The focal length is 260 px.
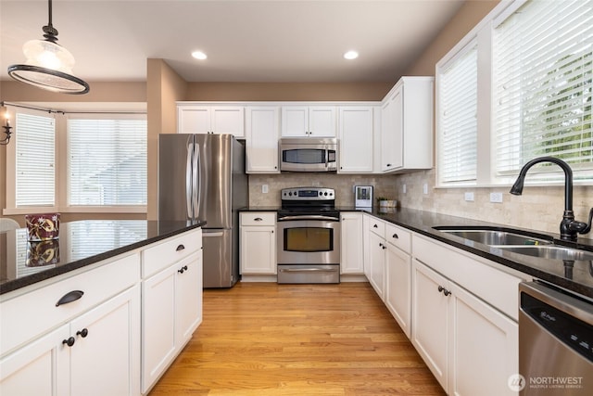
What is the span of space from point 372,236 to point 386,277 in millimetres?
672

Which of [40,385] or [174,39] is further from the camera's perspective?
[174,39]

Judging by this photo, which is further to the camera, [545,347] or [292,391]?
[292,391]

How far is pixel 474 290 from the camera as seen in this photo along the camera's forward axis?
1.09 meters

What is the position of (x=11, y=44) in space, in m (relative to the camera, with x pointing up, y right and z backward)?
(1.71, -3.19, -2.93)

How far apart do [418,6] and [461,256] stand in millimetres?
2227

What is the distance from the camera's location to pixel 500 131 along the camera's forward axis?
1.82 m

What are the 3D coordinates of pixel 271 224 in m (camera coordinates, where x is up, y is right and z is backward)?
(-0.34, -0.31, -3.33)

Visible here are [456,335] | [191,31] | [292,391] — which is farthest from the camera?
[191,31]

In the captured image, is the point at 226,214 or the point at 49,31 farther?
the point at 226,214

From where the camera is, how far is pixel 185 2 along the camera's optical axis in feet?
7.41

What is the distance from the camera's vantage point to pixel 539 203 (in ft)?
4.83

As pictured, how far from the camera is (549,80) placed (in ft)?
4.69

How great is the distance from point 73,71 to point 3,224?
2581mm

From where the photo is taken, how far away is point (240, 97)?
3.92 metres

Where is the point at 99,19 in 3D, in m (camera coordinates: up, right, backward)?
(1.70, -1.87, -2.48)

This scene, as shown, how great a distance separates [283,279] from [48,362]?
103 inches

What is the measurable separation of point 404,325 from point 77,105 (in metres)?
5.10

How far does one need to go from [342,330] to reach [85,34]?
3842 millimetres

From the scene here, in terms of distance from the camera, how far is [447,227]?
5.72 feet

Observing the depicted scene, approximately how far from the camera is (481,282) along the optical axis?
1.04 meters

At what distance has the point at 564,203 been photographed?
1.27 meters

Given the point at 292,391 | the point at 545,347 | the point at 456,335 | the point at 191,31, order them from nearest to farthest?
the point at 545,347, the point at 456,335, the point at 292,391, the point at 191,31
